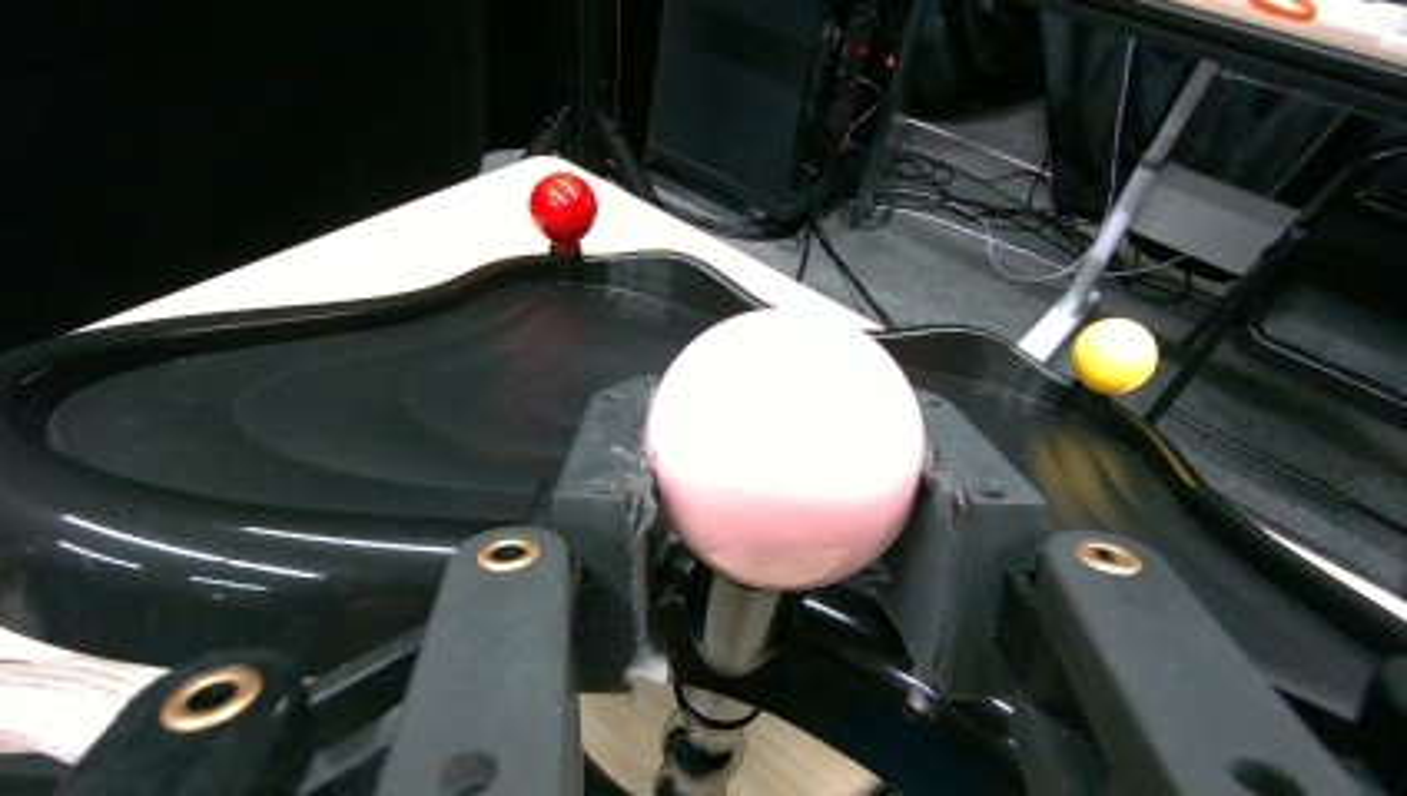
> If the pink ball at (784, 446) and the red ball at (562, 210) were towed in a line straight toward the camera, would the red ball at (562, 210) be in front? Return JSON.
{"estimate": "no"}
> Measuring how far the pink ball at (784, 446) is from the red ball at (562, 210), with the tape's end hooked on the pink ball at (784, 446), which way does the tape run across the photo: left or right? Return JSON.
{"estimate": "left"}
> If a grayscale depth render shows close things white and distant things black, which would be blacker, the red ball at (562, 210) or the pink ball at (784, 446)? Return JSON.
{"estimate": "the red ball"}
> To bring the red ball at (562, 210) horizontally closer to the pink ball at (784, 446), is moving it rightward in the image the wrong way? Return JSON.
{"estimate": "no"}
